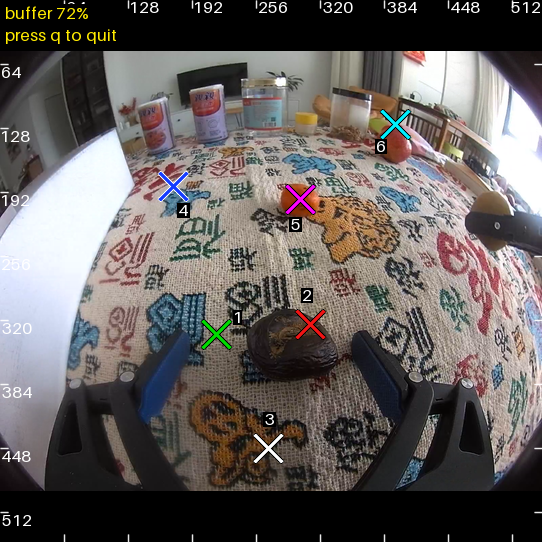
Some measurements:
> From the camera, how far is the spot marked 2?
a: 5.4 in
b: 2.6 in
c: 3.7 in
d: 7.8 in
c
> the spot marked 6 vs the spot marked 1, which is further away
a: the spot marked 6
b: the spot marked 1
a
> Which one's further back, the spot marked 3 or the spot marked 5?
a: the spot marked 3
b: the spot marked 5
b
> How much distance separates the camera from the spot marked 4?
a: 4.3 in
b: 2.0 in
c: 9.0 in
c
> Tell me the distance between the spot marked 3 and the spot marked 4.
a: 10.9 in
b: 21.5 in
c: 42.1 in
a
